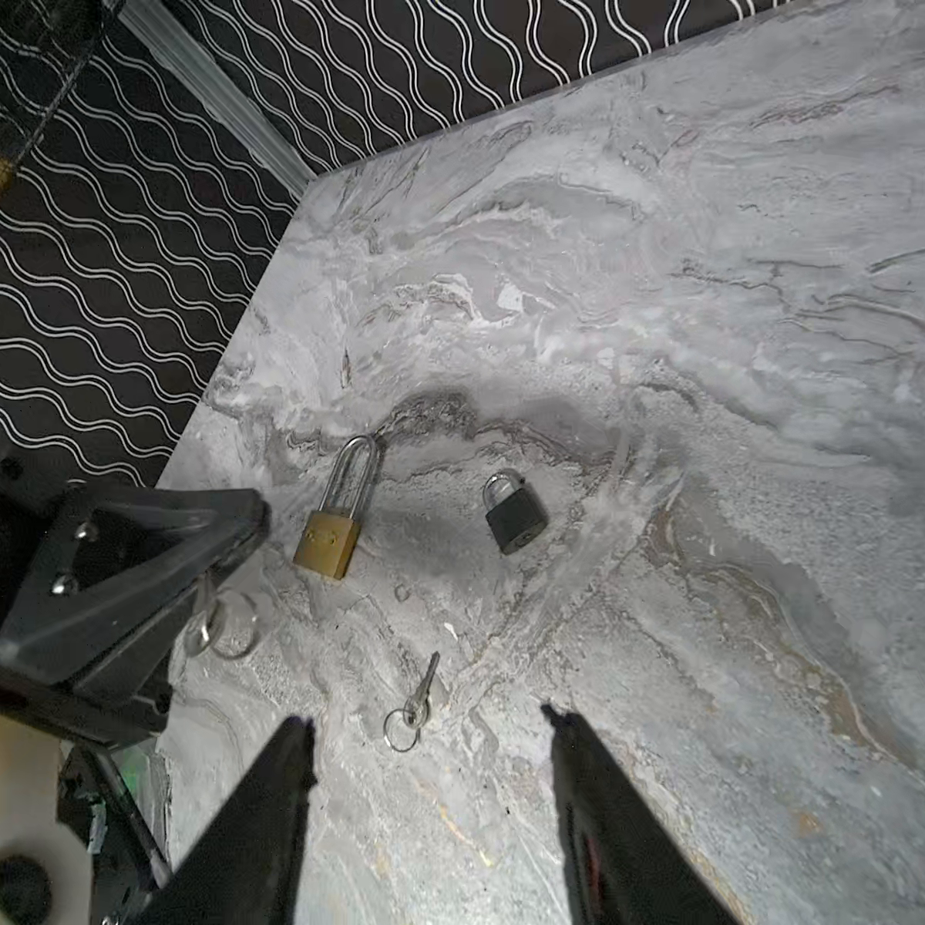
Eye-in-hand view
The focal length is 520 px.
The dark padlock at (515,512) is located 240 millimetres from the end effector's fingertips.
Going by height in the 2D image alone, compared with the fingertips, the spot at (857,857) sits lower.
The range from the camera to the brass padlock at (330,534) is 417 millimetres.
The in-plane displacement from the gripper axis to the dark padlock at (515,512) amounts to 57 millimetres right and 94 millimetres down.
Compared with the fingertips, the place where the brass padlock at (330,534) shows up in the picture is higher.
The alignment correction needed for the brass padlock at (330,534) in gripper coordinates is 76 millimetres left and 158 millimetres down.
